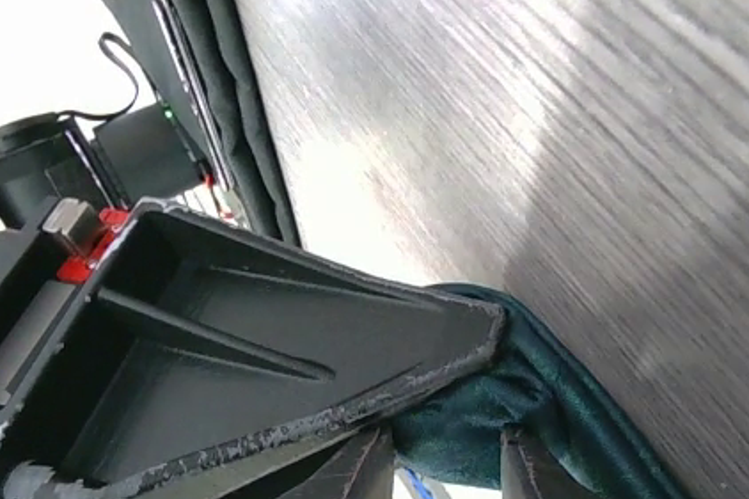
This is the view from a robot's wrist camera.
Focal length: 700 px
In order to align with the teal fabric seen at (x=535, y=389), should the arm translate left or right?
right

